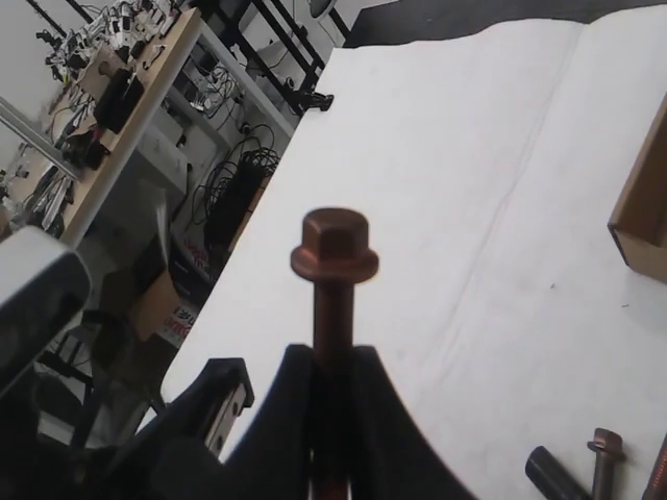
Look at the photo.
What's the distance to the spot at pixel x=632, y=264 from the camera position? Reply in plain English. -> It's roughly 304 millimeters from the lens.
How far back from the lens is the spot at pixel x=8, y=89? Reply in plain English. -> Roughly 1897 millimeters from the viewpoint.
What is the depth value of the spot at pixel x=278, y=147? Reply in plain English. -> That's 1490 millimeters.
